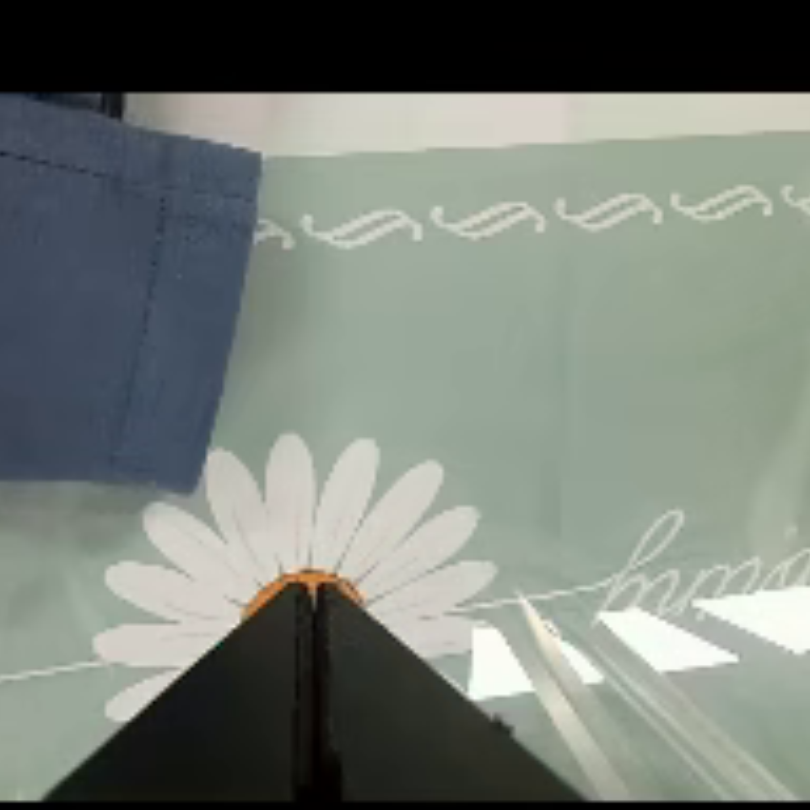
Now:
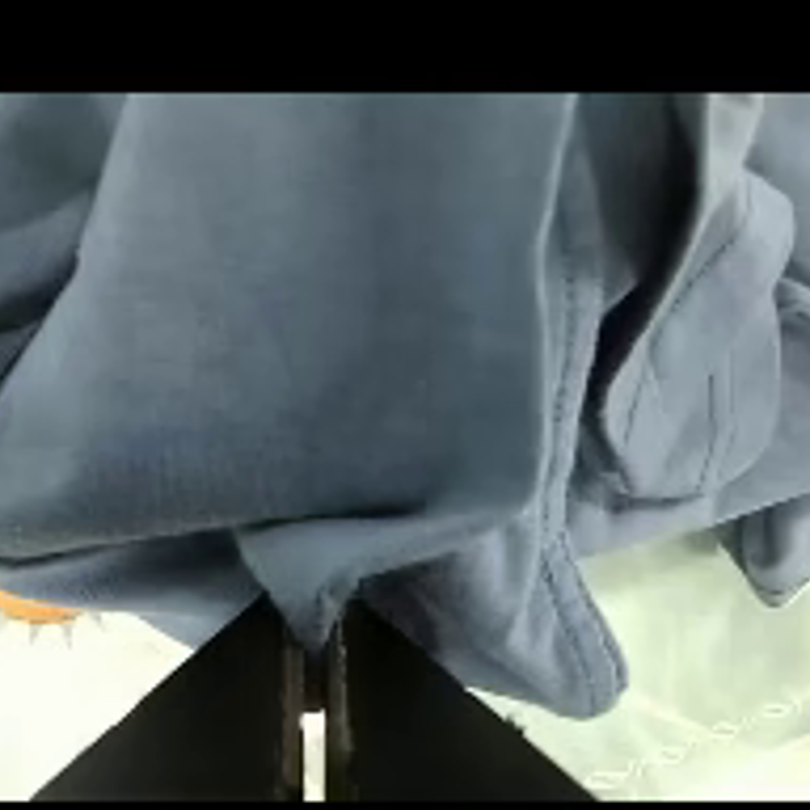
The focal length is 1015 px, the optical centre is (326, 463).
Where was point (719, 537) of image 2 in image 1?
out of view
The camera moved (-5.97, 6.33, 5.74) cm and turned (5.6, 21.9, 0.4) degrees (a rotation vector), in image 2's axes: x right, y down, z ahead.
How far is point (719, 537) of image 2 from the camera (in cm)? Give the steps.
In image 1: out of view, so can't triangulate
Estimated depth ≈ 34.8 cm
